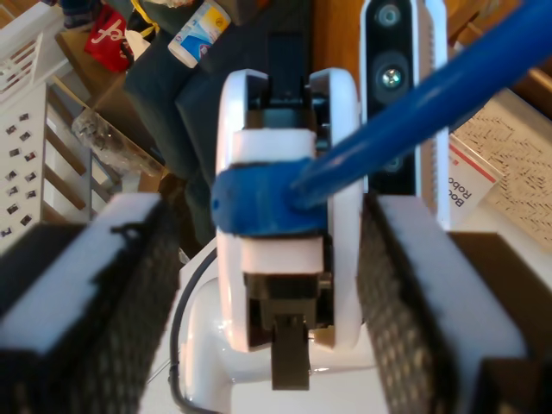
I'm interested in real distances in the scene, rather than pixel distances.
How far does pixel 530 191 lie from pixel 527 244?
213 mm

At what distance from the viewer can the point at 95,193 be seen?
4349 mm

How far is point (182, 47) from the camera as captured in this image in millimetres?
1749

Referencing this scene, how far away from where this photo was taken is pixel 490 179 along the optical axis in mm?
1382

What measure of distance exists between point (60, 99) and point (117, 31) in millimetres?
1055

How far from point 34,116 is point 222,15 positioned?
7.033 ft

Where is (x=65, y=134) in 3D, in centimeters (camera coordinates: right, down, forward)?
(-152.3, -50.1, 372.4)

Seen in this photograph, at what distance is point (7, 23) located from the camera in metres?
3.221

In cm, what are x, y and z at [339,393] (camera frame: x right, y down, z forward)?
(14.2, 47.2, 132.3)

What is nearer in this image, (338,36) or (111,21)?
(338,36)

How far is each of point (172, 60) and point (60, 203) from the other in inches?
95.77

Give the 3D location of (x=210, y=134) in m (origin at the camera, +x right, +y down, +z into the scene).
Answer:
(-0.288, -0.283, 2.091)

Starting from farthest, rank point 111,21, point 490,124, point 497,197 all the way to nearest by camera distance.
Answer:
point 111,21, point 497,197, point 490,124

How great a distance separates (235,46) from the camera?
6.222ft

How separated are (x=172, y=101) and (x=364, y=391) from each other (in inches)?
47.81

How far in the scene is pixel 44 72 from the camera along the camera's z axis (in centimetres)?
347.3

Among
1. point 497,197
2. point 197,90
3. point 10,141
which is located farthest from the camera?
point 10,141

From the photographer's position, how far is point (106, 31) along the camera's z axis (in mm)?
2781

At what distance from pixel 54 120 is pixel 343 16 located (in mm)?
2384

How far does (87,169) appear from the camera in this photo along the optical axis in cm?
405.6

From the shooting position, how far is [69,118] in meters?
3.698

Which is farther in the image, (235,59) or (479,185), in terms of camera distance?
(235,59)

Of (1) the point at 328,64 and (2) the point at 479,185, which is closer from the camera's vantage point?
(2) the point at 479,185
